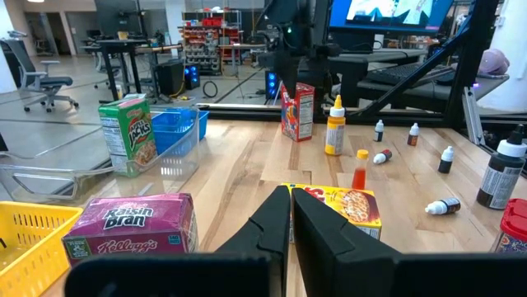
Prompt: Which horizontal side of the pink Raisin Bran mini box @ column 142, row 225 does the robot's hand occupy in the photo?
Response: right

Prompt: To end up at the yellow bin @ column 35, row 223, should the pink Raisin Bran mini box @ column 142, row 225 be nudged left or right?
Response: left

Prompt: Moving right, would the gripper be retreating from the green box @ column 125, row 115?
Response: Yep

